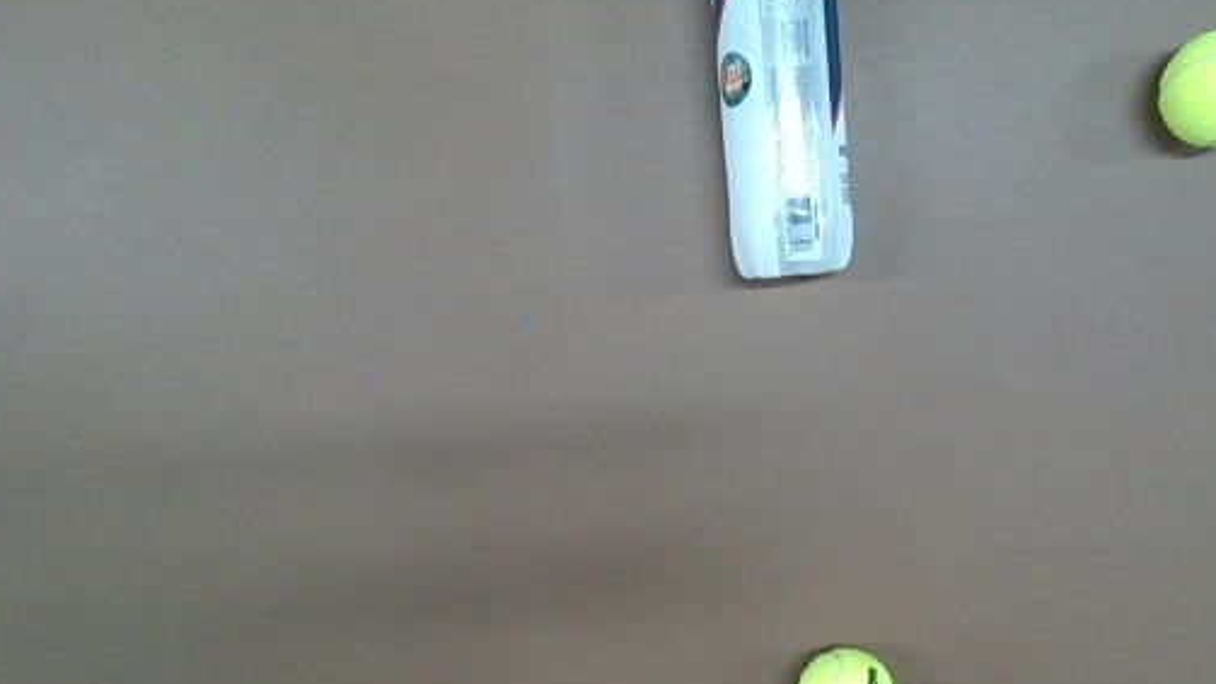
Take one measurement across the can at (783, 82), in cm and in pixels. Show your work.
True size ≈ 7.1 cm
Edges: (720, 87), (840, 79)
Size in the image = √((840 − 720)² + (87 − 79)²) = 120 px
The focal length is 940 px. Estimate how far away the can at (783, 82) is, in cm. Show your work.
Distance from the camera = focal length × true size / size in the image = 940 × 7.1 / 120 = 55.6 cm
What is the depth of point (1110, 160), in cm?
59.9
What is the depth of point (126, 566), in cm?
69.6
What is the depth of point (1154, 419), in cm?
63.3
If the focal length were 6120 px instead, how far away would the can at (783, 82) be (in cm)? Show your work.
Distance from the camera = focal length × true size / size in the image = 6120 × 7.1 / 120 = 362.1 cm
